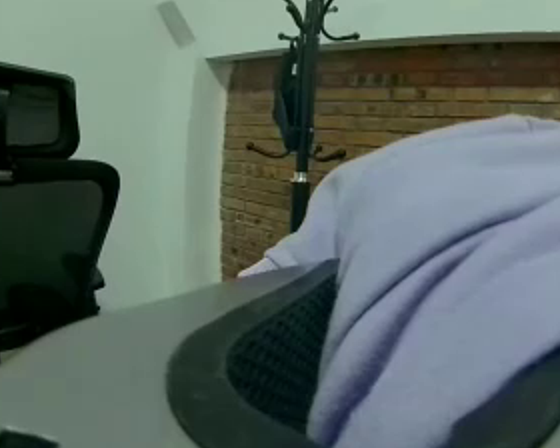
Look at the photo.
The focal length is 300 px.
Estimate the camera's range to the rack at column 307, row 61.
0.66 meters

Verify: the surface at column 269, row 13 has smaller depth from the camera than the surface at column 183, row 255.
yes

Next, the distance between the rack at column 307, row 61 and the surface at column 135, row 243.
1.13 meters

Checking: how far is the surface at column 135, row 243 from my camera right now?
1.40 meters

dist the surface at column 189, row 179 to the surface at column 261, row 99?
0.49 meters

